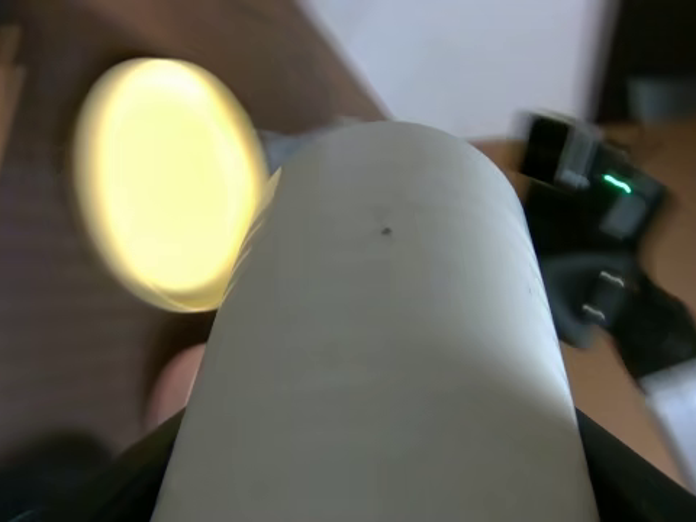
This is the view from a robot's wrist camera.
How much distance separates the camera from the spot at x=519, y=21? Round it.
About 64 centimeters.

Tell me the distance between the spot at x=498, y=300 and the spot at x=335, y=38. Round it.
About 69 centimeters.

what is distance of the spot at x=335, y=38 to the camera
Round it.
About 68 centimeters.

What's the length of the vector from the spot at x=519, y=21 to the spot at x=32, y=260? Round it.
About 65 centimeters.

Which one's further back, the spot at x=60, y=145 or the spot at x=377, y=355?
The spot at x=60, y=145.

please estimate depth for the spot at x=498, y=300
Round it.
About 7 centimeters.

